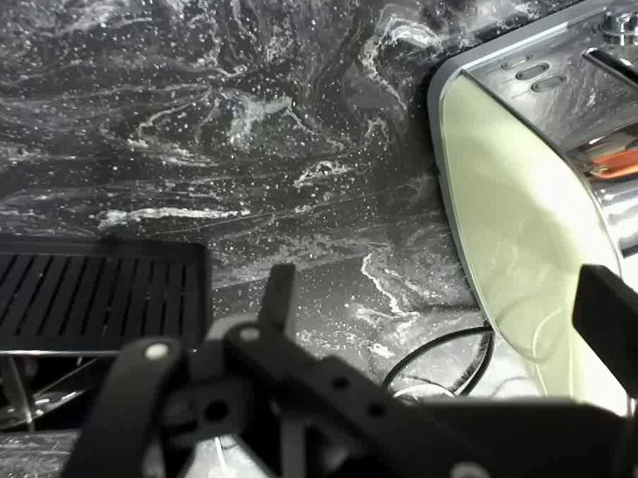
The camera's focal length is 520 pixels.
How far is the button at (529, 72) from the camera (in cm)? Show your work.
Physical span ≈ 1.9 cm
Opposite edges: (516, 78), (548, 66)
Span in pixels = √((548 - 516)² + (78 - 66)²) = 34 px
Distance from the camera = focal length · physical span / span in pixels = 520 · 1.9 / 34 = 29.1 cm
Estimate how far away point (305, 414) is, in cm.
9.0
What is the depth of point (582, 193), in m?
0.22
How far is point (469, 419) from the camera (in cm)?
9.0
